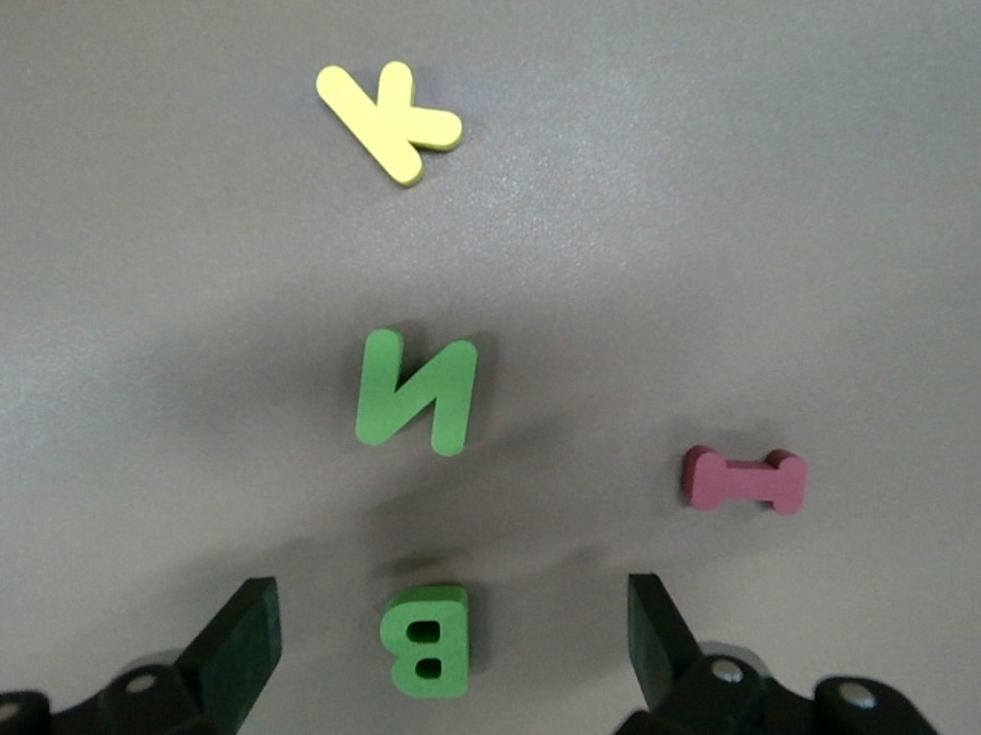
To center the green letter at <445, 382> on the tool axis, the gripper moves 0.1 in to the left and 2.2 in up.
